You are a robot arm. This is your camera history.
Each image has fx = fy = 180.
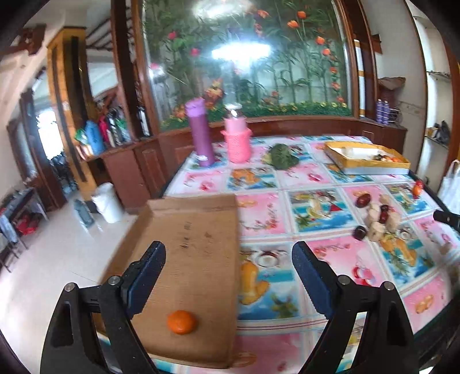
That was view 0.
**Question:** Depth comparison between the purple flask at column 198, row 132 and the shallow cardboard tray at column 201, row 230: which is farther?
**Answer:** the purple flask

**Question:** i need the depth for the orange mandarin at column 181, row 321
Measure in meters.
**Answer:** 0.160 m

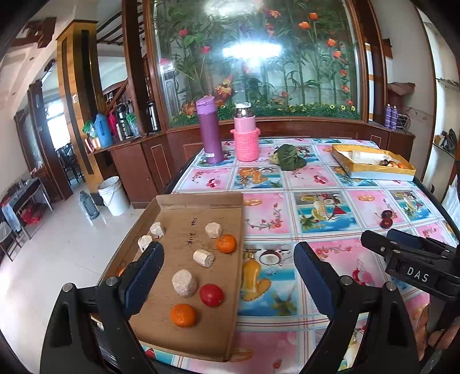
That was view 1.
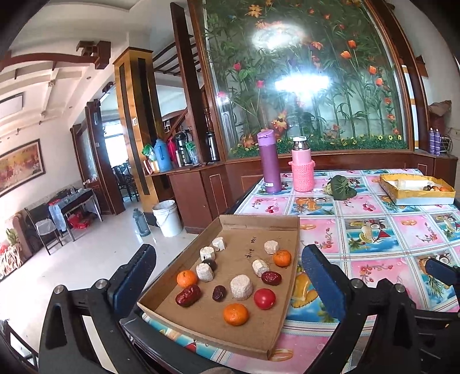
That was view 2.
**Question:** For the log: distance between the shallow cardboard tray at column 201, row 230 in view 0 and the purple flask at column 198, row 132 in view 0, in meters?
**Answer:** 0.334 m

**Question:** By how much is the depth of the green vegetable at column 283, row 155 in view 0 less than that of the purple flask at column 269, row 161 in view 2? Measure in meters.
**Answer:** 0.104 m

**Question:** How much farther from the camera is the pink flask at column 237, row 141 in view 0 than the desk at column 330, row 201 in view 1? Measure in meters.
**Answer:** 0.180 m

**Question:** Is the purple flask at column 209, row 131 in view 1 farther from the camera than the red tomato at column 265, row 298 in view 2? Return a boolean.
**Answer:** true

